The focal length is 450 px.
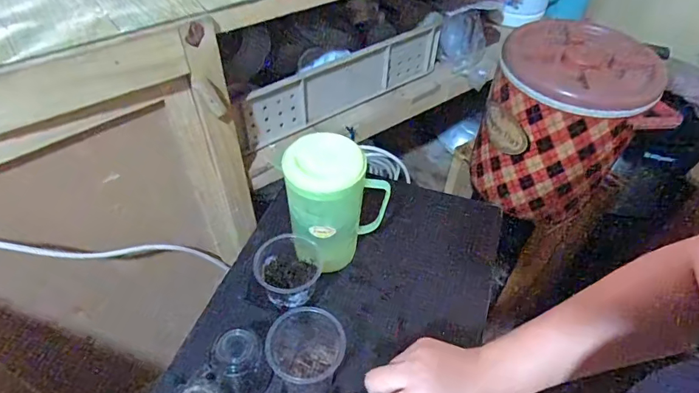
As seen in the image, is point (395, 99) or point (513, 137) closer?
point (513, 137)

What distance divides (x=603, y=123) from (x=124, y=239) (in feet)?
2.772

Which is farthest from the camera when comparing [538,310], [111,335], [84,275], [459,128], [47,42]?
[459,128]

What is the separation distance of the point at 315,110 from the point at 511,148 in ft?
1.341

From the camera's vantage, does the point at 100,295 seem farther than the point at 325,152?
Yes

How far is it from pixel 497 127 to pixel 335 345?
528mm

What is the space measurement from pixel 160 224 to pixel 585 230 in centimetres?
84.8

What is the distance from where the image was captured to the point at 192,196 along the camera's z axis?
842 mm

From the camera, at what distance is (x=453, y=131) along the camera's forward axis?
61.52 inches

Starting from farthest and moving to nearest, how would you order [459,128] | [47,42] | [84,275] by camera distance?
[459,128] > [84,275] > [47,42]

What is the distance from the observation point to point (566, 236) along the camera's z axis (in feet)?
3.072

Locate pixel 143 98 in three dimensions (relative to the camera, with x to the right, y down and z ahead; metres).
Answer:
(-0.315, -0.150, 0.681)

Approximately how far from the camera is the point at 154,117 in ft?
2.341

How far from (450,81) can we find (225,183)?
0.619m

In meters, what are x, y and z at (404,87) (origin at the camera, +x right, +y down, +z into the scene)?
(0.134, -0.265, 1.083)

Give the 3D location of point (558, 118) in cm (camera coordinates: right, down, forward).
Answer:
(34.8, -13.0, 74.3)

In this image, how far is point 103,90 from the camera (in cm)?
63.7

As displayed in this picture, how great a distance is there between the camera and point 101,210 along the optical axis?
760mm

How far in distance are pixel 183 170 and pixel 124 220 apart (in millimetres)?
136

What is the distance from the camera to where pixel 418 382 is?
1.237ft

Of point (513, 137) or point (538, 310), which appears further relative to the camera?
point (538, 310)

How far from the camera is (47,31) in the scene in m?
0.583

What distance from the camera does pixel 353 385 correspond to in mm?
584
